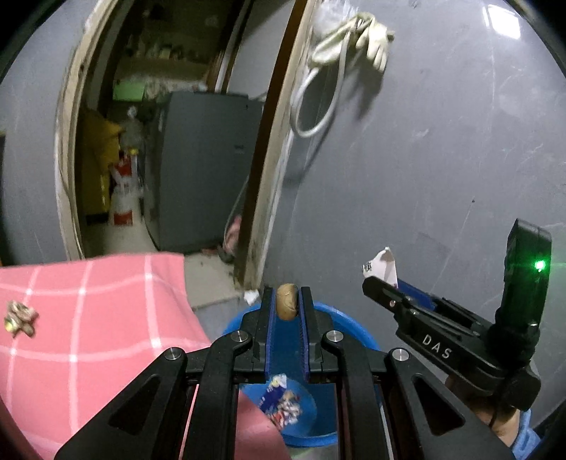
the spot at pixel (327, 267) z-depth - 779 mm
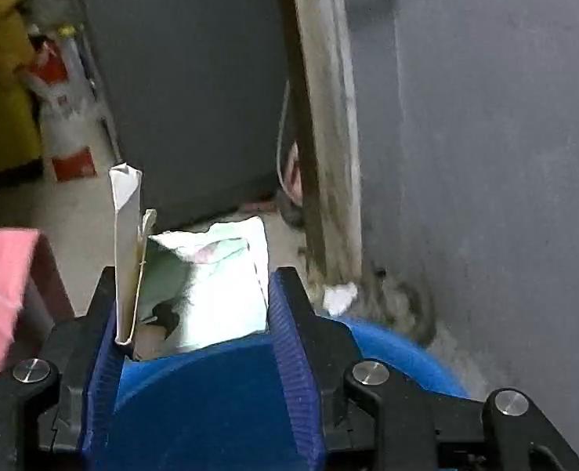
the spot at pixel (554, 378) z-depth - 574 mm
